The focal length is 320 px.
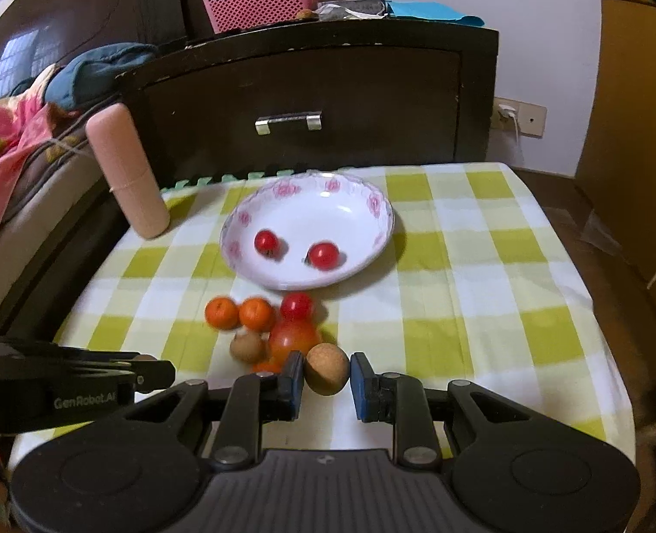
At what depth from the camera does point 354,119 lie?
39.4cm

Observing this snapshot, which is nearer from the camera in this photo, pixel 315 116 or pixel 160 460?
pixel 160 460

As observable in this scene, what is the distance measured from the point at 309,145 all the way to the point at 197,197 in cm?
18.2

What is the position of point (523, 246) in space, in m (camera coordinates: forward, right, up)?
(0.302, 0.210, 0.024)

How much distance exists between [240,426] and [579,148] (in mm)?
1032

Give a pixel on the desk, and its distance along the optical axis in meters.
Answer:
(473,261), 0.302 meters

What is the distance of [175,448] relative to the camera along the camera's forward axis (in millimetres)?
52

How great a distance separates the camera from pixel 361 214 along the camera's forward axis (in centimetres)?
35.4

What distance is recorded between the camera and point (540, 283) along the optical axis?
0.878ft

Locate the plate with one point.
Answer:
(365,244)

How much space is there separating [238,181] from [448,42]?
0.349m

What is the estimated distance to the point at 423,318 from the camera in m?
0.268

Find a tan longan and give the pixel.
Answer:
(328, 369)

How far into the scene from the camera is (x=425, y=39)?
0.299 m

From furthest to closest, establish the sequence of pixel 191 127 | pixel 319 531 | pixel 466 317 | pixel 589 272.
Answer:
pixel 589 272, pixel 191 127, pixel 466 317, pixel 319 531

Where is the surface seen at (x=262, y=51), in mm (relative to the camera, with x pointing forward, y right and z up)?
(335, -80, 272)

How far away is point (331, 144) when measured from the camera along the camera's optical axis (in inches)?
16.72

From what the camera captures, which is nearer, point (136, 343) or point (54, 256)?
point (136, 343)

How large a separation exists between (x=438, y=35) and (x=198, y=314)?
411 mm

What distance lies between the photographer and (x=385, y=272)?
30.9 cm
